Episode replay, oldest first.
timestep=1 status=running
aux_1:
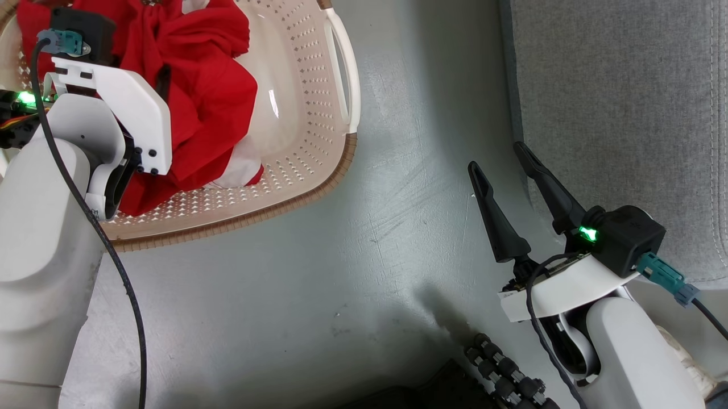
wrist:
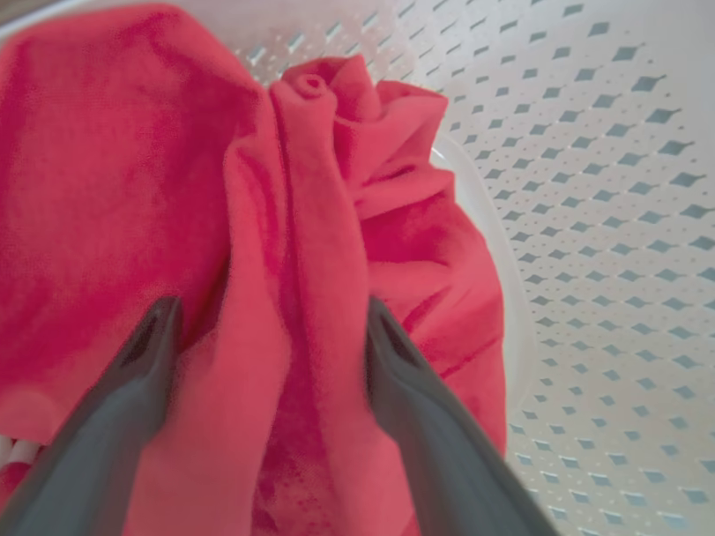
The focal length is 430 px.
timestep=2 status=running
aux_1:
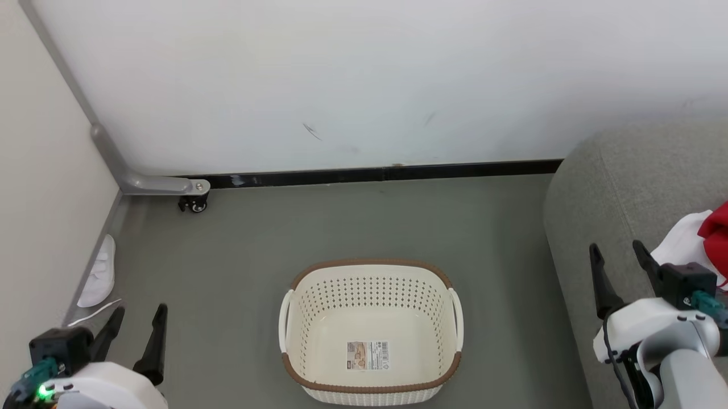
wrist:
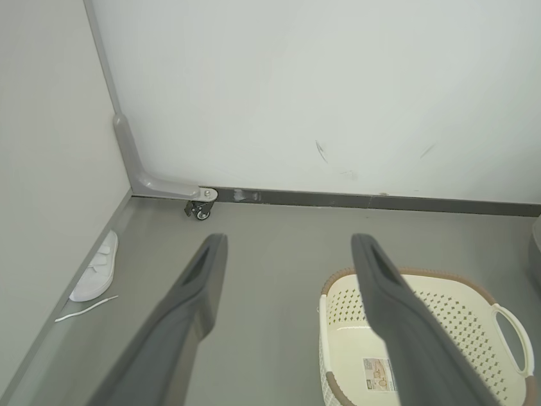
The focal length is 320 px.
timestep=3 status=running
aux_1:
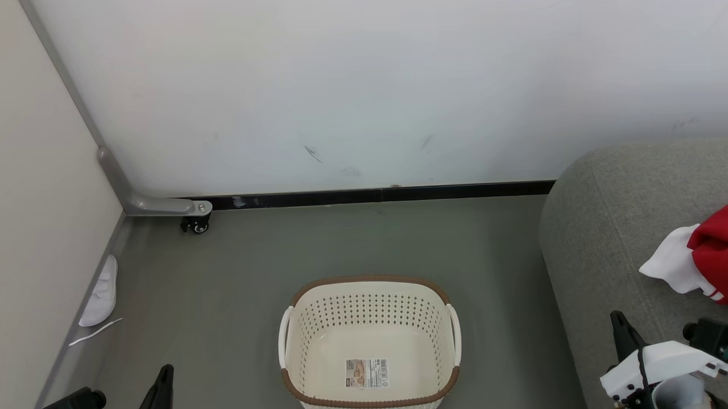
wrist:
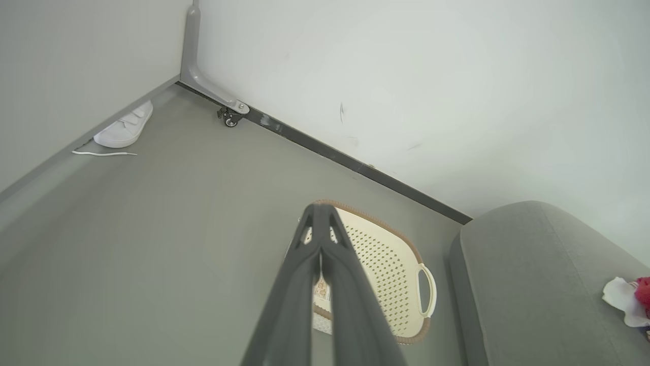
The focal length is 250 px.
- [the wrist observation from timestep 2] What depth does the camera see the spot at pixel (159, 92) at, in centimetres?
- The spot at pixel (159, 92) is at a depth of 67.2 centimeters.
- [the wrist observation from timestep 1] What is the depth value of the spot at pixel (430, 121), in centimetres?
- The distance from the camera to the spot at pixel (430, 121) is 13.6 centimeters.
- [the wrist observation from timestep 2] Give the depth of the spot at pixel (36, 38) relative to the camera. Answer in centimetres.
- Looking through the camera, the spot at pixel (36, 38) is about 44.9 centimeters away.
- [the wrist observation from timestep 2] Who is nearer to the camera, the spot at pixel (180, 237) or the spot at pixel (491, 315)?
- Comparing the spot at pixel (180, 237) and the spot at pixel (491, 315), the smaller distance from the camera belongs to the spot at pixel (491, 315).
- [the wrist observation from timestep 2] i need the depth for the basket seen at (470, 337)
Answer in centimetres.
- From the lens, the basket seen at (470, 337) is about 50.2 centimeters away.
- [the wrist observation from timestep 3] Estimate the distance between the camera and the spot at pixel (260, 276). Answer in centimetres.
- Looking through the camera, the spot at pixel (260, 276) is about 51.7 centimeters away.
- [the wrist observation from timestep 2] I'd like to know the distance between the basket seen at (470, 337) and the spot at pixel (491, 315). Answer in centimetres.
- The real-world distance between the basket seen at (470, 337) and the spot at pixel (491, 315) is approximately 6.3 centimeters.
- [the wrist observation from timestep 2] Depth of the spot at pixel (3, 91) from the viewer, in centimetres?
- Seen from the camera, the spot at pixel (3, 91) lies at a depth of 40.7 centimeters.
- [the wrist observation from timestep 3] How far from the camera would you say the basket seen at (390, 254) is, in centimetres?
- The basket seen at (390, 254) has a depth from the camera of 58.5 centimeters.
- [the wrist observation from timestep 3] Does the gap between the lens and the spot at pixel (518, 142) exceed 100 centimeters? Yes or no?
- No
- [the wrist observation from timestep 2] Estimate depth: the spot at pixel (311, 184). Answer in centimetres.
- The distance from the camera to the spot at pixel (311, 184) is 82.2 centimeters.
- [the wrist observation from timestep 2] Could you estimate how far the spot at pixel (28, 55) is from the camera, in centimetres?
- The depth at the spot at pixel (28, 55) is 44.0 centimeters.
